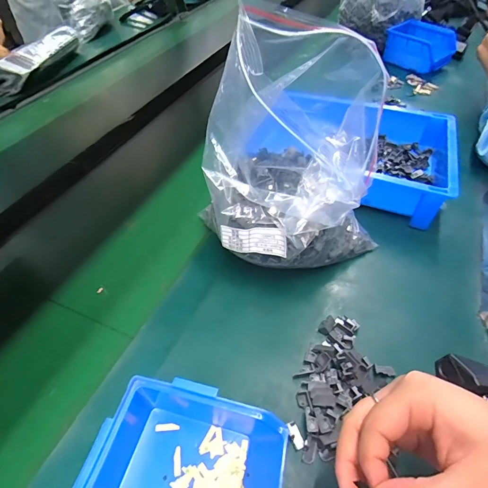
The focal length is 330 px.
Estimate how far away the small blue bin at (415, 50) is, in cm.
79.9
